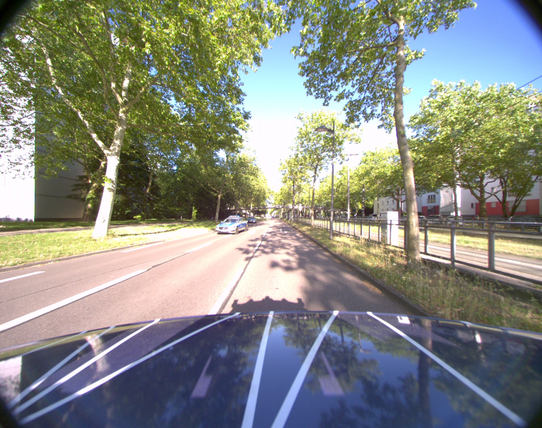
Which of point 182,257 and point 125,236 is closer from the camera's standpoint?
point 182,257

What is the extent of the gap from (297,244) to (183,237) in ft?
30.7

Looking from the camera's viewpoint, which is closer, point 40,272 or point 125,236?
point 40,272

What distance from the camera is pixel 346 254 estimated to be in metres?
6.71

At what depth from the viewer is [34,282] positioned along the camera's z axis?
5256mm

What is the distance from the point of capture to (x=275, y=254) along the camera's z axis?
8.35m

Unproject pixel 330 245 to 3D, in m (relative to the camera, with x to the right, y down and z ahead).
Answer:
(2.73, 1.36, 8.92)

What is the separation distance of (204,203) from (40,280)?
4379 centimetres

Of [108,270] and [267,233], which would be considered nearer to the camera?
[108,270]

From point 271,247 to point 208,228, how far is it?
42.7ft

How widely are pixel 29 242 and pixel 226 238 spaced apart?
957cm

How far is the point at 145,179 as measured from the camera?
31353 millimetres

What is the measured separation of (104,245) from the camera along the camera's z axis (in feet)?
31.4

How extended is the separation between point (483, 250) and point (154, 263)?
13.3 metres

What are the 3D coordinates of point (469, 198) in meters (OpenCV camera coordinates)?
(39.98, -3.51, 38.50)

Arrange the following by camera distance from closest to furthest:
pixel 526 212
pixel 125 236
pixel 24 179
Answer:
pixel 125 236 → pixel 24 179 → pixel 526 212

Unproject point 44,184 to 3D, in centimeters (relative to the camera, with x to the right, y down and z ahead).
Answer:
(-2854, -397, 2386)

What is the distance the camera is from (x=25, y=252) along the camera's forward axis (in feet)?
24.5

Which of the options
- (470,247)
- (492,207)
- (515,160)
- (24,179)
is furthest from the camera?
(492,207)

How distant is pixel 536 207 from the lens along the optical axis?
30127mm

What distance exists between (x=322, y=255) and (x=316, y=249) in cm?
122

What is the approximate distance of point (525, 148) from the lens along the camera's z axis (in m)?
16.9

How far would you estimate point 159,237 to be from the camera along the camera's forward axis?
44.3 feet
